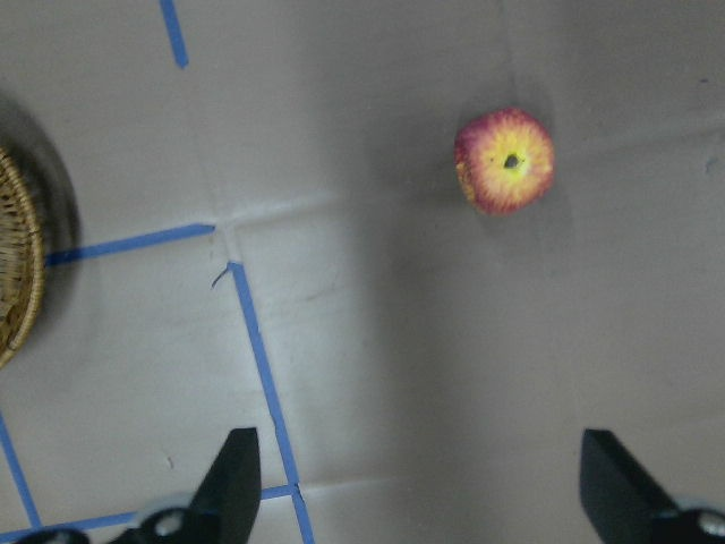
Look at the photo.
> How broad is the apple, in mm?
62 mm.
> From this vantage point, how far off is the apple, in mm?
330 mm.
